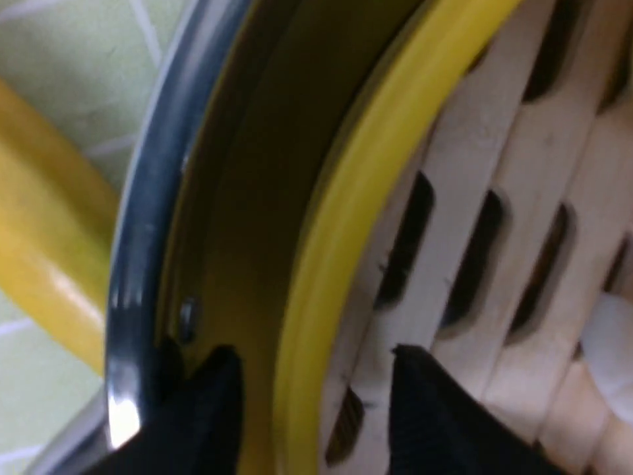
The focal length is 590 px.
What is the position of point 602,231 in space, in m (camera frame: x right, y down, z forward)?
(0.067, -0.001, 0.143)

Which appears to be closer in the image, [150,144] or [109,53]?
[150,144]

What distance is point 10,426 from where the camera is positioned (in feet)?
0.561

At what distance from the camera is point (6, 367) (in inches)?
6.56

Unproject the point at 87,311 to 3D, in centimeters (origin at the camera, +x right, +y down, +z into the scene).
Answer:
(-4.8, 1.6, 12.4)

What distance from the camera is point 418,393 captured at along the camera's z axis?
0.319 feet

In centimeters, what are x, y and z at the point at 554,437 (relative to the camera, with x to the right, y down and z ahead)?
(6.2, 5.2, 15.6)

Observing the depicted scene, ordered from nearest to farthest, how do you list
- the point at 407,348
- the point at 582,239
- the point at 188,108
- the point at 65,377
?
the point at 188,108
the point at 407,348
the point at 582,239
the point at 65,377

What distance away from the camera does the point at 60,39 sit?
0.144 m

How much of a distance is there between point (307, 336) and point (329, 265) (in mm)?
12

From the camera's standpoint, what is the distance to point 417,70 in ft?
0.249

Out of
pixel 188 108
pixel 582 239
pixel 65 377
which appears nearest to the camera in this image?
pixel 188 108

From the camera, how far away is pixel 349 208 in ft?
0.268

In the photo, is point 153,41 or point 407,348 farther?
point 153,41

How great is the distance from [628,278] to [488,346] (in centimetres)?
3.7

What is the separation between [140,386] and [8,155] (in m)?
0.065

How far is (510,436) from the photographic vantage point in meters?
0.084

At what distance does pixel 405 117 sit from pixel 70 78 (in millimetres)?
102

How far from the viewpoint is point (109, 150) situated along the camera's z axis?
0.490 feet

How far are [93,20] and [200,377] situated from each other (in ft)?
0.310

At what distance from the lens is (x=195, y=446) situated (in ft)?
0.264

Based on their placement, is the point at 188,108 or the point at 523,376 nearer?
the point at 188,108

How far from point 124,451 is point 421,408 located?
45 millimetres
